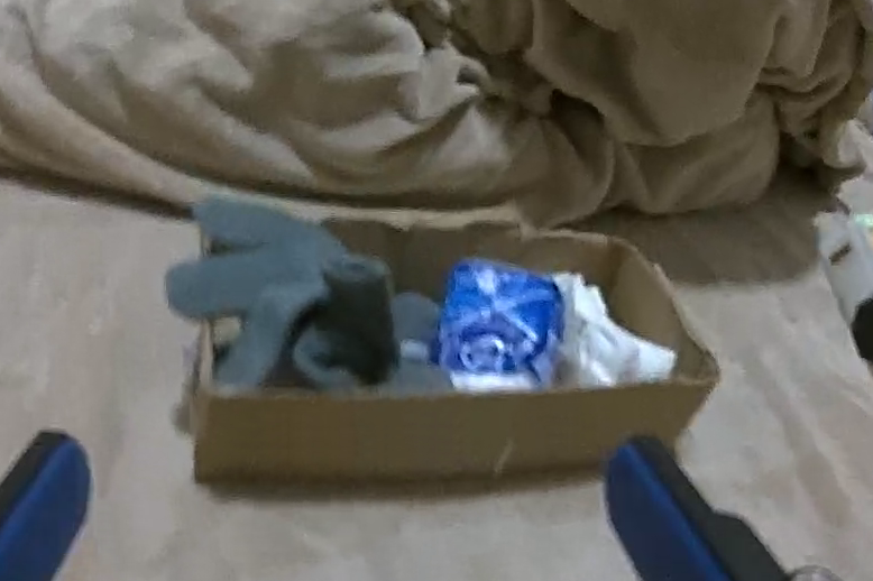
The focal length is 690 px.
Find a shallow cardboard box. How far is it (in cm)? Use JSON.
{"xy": [268, 435], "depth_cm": 27.5}
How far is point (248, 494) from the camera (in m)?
0.29
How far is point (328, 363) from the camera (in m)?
0.29
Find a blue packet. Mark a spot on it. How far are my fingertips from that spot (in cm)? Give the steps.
Where the fingertips would meet: at (340, 438), depth ≈ 13.1 cm
Blue packet: at (499, 314), depth ≈ 33.1 cm
Forward = object depth - fingertip depth = 33.1 - 13.1 = 20.0 cm
Right of the fingertips ≈ 7.7 cm
Down from the fingertips ≈ -0.7 cm
Straight-line distance = sqrt(forward^2 + right^2 + down^2) = sqrt(20.0^2 + 7.7^2 + (-0.7)^2) = 21.4 cm
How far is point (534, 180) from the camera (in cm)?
51.7
